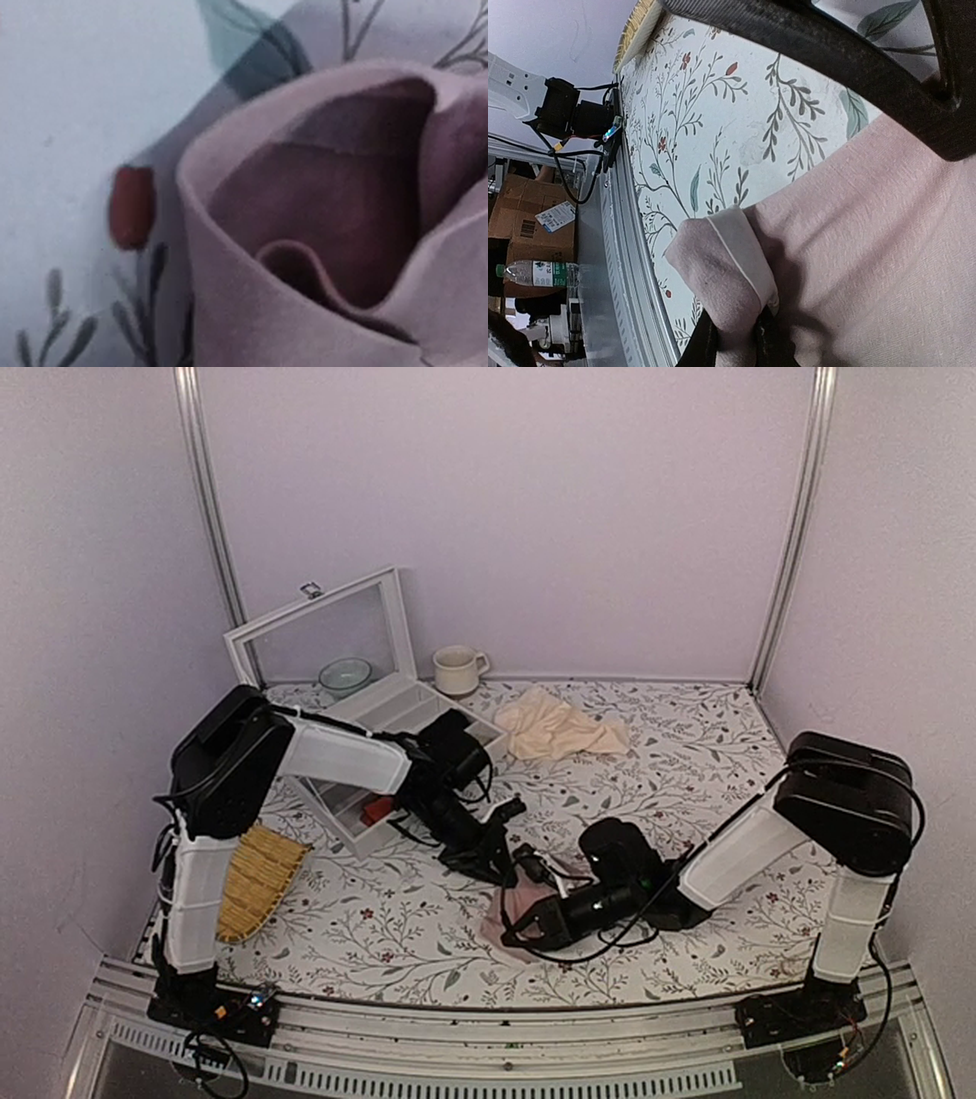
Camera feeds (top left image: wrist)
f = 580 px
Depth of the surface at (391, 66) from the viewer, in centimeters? That's 7.6 cm.
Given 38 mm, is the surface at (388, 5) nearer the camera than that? No.
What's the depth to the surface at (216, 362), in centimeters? Approximately 6.9 cm.
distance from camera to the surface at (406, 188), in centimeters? 9.2 cm.
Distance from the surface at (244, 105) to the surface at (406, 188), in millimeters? The distance is about 38 mm.
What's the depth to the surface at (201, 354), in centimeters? Estimated at 7.0 cm.
